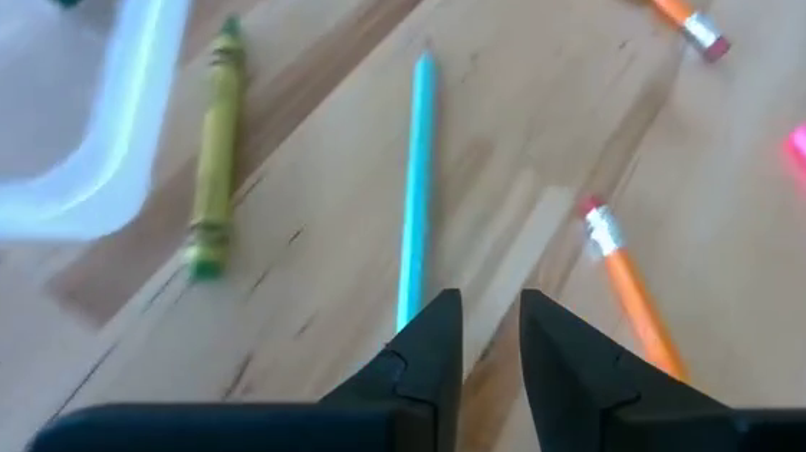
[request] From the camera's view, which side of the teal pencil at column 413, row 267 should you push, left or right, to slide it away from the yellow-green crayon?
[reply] Left.
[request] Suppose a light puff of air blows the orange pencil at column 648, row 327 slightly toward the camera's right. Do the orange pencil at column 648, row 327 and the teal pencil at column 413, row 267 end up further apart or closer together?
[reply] Further apart.
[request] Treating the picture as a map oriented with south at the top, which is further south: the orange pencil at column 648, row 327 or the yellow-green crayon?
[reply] The yellow-green crayon.
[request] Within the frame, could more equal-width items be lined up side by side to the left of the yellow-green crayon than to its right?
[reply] No.
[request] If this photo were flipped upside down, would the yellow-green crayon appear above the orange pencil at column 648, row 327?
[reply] No.
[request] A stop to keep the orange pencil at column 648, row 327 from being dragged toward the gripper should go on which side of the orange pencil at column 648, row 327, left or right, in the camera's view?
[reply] Left.
